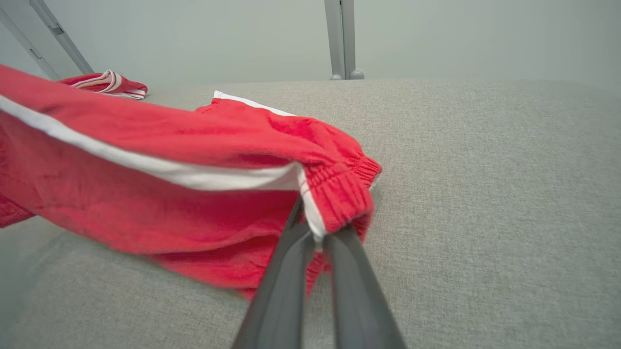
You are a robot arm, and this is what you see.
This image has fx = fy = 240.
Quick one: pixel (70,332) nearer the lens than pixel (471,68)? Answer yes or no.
Yes
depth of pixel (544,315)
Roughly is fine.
Roughly 130 mm.
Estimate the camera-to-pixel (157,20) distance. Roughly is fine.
Maybe 680 mm.
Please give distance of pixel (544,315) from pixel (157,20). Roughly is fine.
Just about 963 mm.
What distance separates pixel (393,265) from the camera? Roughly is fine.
Around 161 mm.
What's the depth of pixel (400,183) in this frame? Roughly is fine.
It's 205 mm away.
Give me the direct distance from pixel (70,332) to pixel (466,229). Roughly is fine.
My estimate is 311 mm.
